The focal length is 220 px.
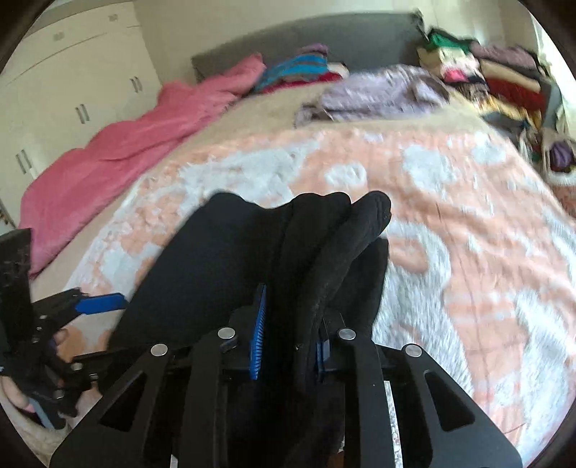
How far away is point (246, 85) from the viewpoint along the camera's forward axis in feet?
4.32

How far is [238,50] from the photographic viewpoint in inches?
57.20

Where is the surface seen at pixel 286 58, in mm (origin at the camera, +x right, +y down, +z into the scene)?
(3, -1306, 1247)

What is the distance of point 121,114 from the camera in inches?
63.86

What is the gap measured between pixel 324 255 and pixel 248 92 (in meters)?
1.78

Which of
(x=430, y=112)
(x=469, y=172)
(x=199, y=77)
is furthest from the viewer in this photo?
(x=199, y=77)

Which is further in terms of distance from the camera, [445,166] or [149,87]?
[149,87]

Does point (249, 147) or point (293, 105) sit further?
point (293, 105)

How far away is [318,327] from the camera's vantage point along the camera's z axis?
0.260 feet

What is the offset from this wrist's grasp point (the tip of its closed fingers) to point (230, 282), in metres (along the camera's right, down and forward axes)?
(-0.042, -0.002, 0.028)

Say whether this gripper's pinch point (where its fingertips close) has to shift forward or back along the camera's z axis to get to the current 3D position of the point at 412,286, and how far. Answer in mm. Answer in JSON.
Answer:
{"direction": "forward", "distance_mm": 32}

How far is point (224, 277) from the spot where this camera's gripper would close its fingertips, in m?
0.06

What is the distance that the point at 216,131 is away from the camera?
792mm

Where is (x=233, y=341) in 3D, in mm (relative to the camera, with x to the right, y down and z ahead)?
(-19, 38, 70)

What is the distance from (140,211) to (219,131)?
20.04 inches

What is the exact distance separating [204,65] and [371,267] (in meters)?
2.41

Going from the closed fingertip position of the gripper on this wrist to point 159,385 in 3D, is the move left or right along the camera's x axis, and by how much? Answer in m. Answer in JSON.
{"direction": "left", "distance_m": 0.037}

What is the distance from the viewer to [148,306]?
0.14m

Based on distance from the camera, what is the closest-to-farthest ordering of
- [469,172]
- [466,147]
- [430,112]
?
[469,172]
[466,147]
[430,112]

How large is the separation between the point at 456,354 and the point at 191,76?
281.8 cm

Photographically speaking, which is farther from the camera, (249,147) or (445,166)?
(249,147)

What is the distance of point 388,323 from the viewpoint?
5.82 inches

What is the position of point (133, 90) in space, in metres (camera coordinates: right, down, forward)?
(-1.760, -1.672, 1.668)

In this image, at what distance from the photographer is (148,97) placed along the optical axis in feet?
6.21

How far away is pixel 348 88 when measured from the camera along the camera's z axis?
52.5 centimetres

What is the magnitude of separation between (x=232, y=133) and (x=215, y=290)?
0.66 metres

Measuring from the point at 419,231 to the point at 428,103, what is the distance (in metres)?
0.53
